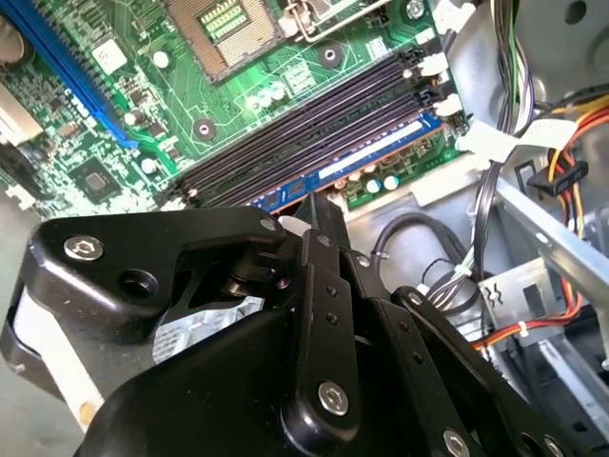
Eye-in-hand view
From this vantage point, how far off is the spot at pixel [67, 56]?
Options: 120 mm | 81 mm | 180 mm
180 mm
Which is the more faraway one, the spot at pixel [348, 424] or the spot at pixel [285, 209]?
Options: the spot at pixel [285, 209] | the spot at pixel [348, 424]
the spot at pixel [285, 209]
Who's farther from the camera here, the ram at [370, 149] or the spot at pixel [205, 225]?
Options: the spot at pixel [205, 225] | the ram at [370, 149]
the ram at [370, 149]
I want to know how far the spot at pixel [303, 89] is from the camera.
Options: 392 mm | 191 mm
191 mm
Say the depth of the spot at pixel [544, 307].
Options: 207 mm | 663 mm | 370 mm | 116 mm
207 mm
